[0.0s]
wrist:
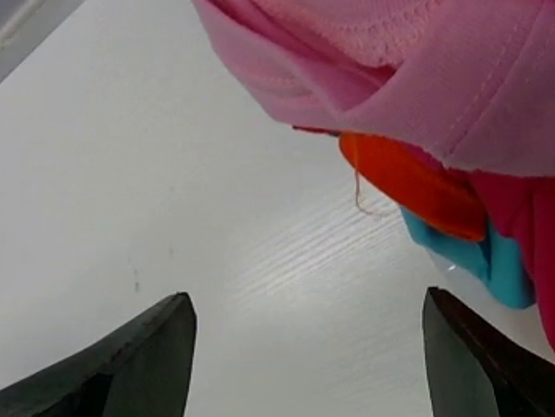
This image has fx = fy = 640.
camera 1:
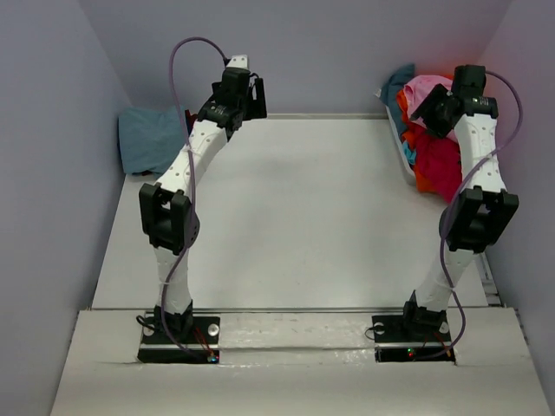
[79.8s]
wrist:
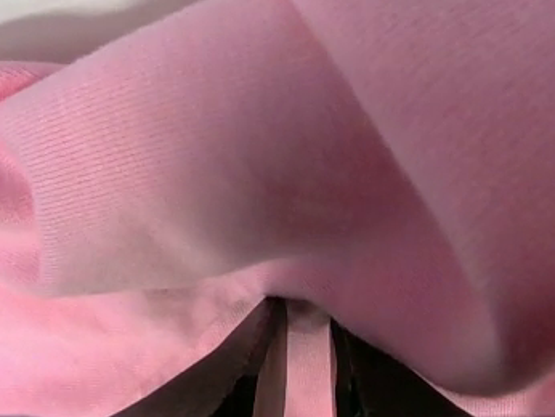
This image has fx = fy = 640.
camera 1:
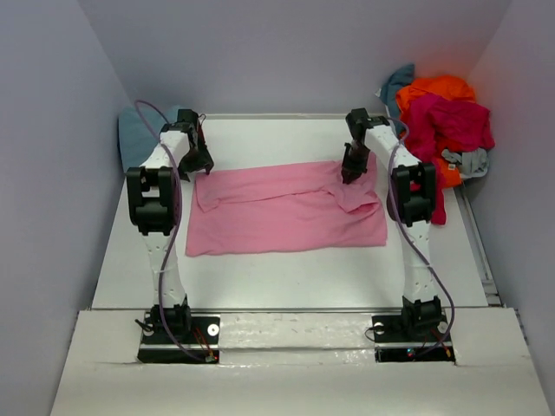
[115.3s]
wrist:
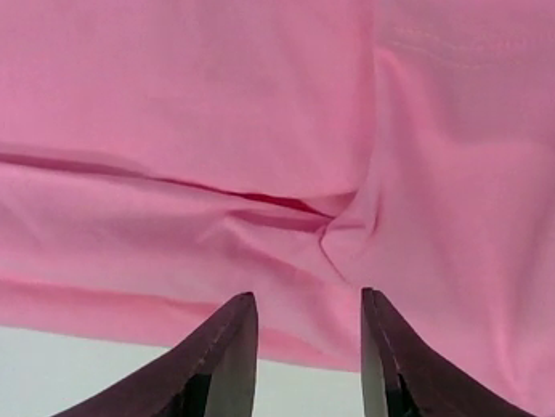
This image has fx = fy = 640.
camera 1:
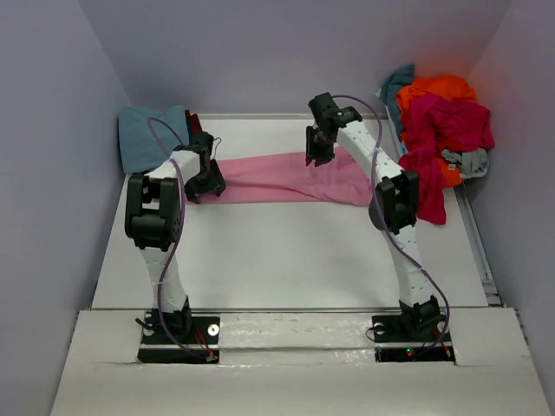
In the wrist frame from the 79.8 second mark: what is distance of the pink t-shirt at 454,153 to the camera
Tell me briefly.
It's 9.4 centimeters away.

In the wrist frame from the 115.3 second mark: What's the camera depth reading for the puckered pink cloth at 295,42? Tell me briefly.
Roughly 19.9 centimeters.

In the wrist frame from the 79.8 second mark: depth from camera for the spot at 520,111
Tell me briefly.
That's 8.8 centimeters.

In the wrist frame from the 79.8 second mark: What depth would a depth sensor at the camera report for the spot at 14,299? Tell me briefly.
15.7 centimeters from the camera.

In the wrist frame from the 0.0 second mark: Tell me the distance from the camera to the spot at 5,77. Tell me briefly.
Somewhere near 52.1 centimeters.

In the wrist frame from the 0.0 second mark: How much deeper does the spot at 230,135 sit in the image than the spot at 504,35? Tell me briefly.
Looks like 30.7 centimeters.

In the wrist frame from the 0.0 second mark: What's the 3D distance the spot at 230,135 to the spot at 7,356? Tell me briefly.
roughly 31.5 centimeters

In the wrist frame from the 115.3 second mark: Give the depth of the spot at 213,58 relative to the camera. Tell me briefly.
Close to 20.8 centimeters.

